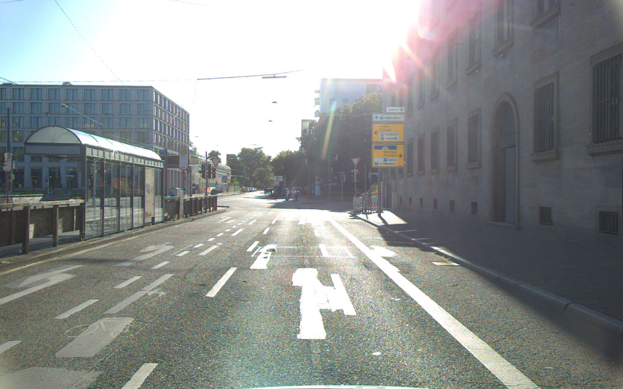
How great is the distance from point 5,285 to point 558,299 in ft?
27.5

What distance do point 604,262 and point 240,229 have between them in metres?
13.1

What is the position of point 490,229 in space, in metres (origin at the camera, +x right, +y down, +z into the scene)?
(6.06, 1.25, 18.30)

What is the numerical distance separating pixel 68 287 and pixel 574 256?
31.9ft

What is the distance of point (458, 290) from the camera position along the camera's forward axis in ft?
27.1

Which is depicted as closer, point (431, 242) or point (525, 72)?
point (431, 242)

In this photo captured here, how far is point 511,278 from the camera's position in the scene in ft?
30.0

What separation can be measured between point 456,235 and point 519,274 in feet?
23.6

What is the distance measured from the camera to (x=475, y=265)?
11024mm

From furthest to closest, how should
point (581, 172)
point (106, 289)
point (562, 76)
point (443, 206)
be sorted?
point (443, 206), point (562, 76), point (581, 172), point (106, 289)

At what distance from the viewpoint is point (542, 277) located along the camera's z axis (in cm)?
891

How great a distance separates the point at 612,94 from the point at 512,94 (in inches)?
238

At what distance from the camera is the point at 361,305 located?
7.08 m

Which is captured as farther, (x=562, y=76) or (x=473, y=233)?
(x=473, y=233)

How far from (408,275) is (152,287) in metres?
4.53

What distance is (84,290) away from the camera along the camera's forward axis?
7.86 m

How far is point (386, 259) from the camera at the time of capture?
11.8 metres

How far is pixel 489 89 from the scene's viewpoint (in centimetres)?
2123

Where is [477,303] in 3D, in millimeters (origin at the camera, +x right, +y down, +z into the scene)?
(2251, 1494, 7311)

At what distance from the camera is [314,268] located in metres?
10.4

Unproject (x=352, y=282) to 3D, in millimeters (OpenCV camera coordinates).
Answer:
(599, 1472, 8837)

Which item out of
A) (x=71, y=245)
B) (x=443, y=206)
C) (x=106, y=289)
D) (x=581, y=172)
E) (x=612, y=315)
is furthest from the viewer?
(x=443, y=206)

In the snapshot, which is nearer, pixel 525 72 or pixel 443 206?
pixel 525 72
